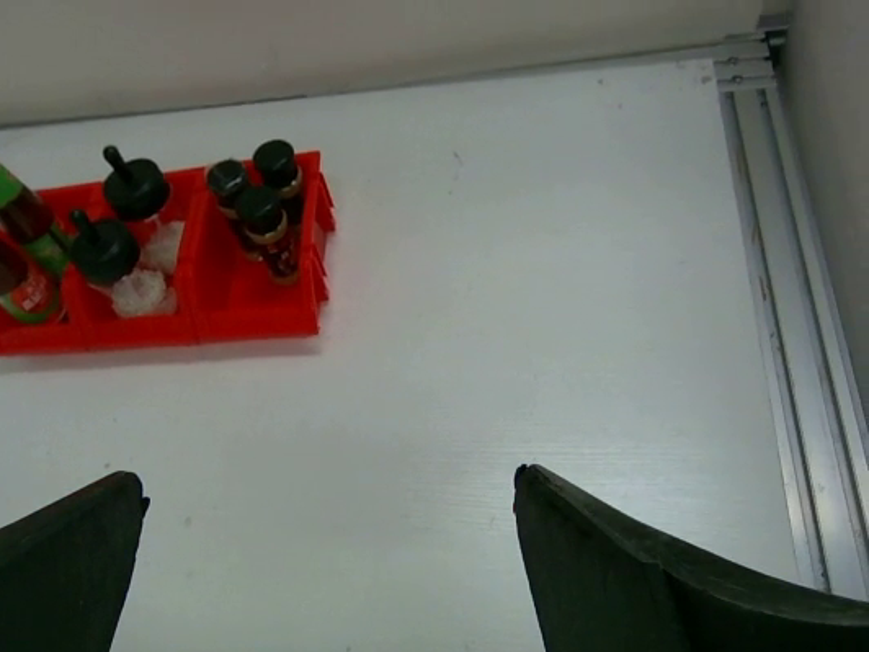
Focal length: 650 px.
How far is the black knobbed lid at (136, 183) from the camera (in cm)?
62.0
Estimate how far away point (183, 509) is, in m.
0.564
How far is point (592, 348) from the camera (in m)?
0.549
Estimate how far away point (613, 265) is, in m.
0.582
